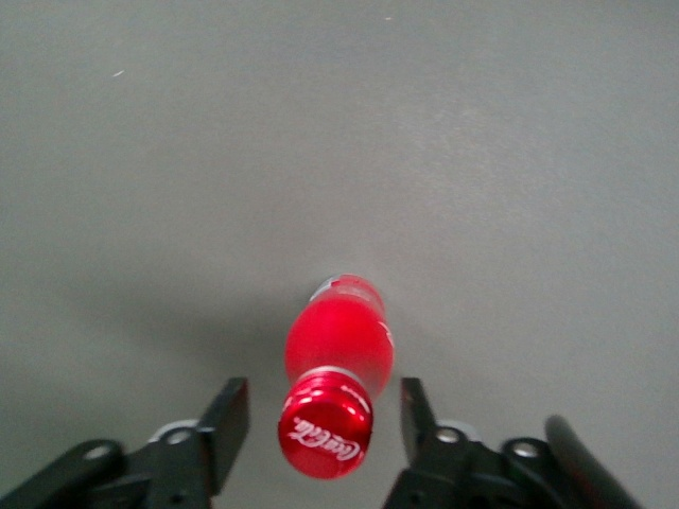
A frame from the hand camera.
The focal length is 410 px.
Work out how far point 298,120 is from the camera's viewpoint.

28 centimeters

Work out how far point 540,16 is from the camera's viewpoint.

28 centimeters

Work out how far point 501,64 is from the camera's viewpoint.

28 centimeters

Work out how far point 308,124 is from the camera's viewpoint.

28 centimeters

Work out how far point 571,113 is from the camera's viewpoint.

28 centimeters

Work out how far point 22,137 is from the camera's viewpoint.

29 centimeters

